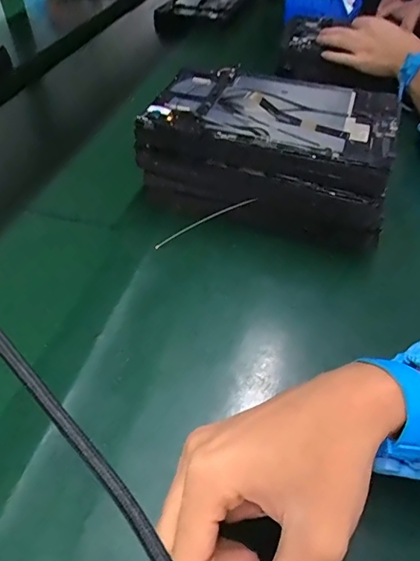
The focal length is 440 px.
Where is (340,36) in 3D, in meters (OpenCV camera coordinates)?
(0.187, -0.347, 0.630)

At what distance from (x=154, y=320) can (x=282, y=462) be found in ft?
0.64

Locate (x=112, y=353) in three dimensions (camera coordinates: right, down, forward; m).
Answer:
(-0.081, 0.060, 0.363)

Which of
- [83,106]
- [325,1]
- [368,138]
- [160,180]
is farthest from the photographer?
[83,106]

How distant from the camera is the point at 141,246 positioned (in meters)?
0.48

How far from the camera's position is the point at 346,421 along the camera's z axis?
0.24 metres

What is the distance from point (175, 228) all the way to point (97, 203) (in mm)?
90

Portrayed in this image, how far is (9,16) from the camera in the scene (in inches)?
42.23

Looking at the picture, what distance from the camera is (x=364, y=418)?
0.24 m

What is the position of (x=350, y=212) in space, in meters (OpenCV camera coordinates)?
(0.131, -0.063, 0.410)

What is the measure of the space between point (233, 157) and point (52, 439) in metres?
0.28

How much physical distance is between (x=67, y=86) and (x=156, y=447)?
115.6 centimetres

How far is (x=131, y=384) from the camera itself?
1.136ft

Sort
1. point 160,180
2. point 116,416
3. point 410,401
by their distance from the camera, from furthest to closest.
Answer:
point 160,180, point 116,416, point 410,401

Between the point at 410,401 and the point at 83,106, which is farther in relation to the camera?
the point at 83,106

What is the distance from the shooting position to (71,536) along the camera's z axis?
0.886 feet

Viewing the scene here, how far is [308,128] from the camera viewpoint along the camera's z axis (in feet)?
1.37

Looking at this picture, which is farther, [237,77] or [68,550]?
[237,77]

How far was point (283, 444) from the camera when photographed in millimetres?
229

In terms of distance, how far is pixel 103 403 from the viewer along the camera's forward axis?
1.089 ft

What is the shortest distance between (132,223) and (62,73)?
0.93 metres

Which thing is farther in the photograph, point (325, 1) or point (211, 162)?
point (325, 1)

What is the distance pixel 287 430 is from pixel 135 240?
29.7 centimetres
